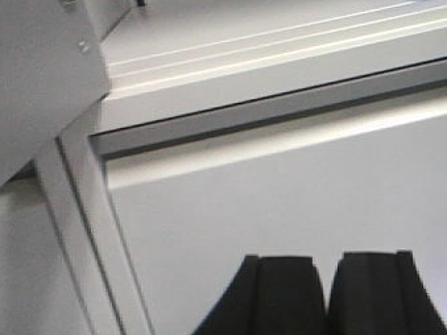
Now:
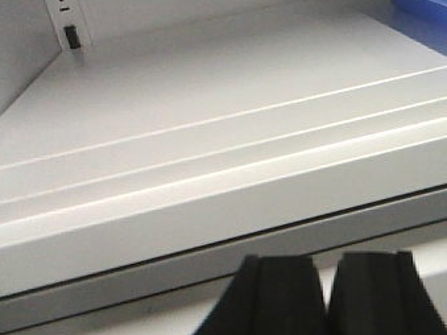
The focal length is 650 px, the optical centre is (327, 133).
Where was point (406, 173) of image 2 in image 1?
[362, 62]
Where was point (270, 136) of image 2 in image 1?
[281, 43]
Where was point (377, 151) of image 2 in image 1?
[344, 48]
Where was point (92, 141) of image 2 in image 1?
[168, 51]
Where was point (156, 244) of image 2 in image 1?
[211, 100]
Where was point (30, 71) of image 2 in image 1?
[114, 19]
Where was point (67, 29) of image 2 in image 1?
out of view
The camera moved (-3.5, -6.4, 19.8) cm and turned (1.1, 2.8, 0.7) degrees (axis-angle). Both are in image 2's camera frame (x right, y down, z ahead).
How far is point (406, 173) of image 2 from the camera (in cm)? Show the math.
Match in image 1: (362, 62)
Lens distortion: small
With the camera's turn undone = (362, 62) rotated by (-1.1, -2.8, -0.7) degrees = (329, 74)
Shift in y = 74 - 173 = -99 px
Pixels from centre = 74 - 133 = -59 px
Depth = (focal length * move down - pixels from centre * move ahead) / shift = (650 * (-6.4) - (-59) * 19.8) / (-99) = (-4160 - (-1168.2)) / (-99) = -2991.8 / (-99) = 30.2 cm
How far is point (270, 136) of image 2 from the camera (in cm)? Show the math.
Match in image 1: (281, 43)
Lens distortion: small
With the camera's turn undone = (281, 43) rotated by (-1.1, -2.8, -0.7) degrees = (248, 56)
Shift in y = 56 - 136 = -80 px
Pixels from centre = 56 - 133 = -77 px
Depth = (focal length * move down - pixels from centre * move ahead) / shift = (650 * (-6.4) - (-77) * 19.8) / (-80) = (-4160 - (-1524.6)) / (-80) = -2635.4 / (-80) = 32.9 cm
